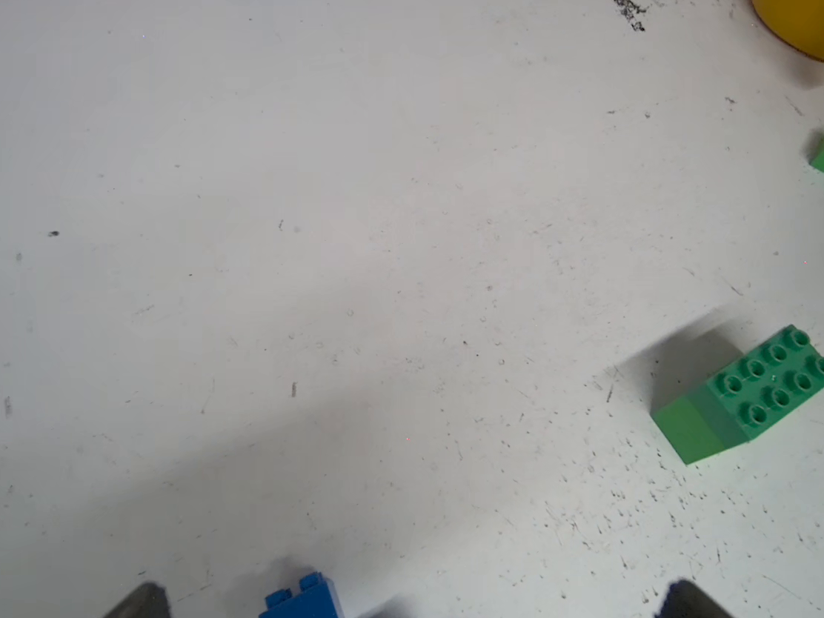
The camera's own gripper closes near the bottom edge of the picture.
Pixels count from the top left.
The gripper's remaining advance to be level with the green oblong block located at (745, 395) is 5.5 in.
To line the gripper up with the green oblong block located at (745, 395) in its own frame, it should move 6.4 in to the right and 2.1 in down.
